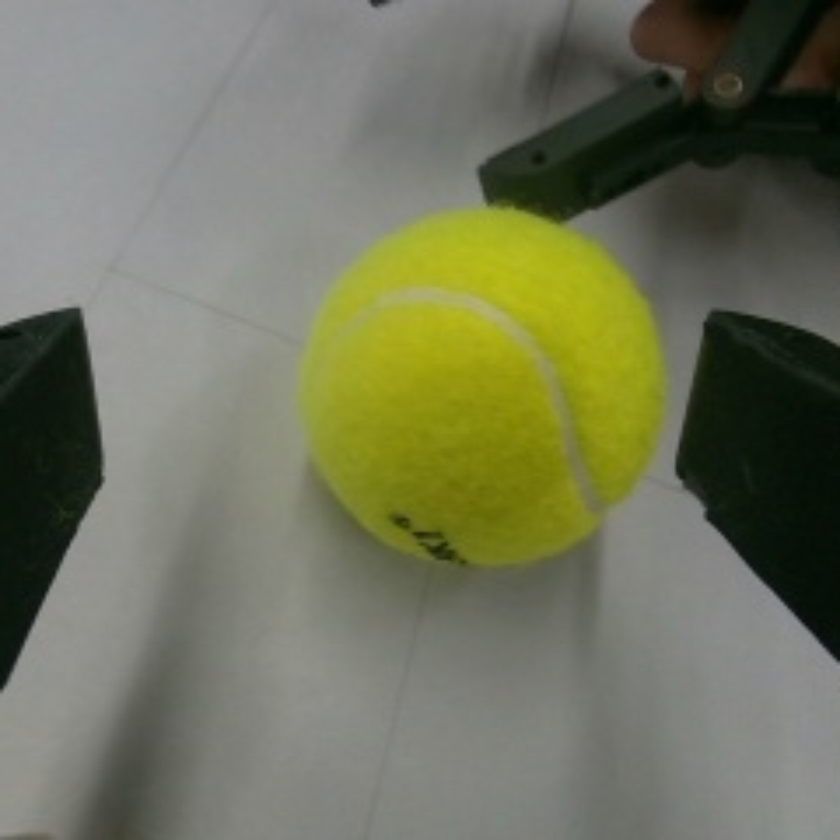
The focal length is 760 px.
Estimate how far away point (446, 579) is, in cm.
16.3
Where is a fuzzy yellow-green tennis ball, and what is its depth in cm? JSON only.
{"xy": [481, 397], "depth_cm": 11.5}
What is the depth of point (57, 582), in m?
0.144
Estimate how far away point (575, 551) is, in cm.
17.3
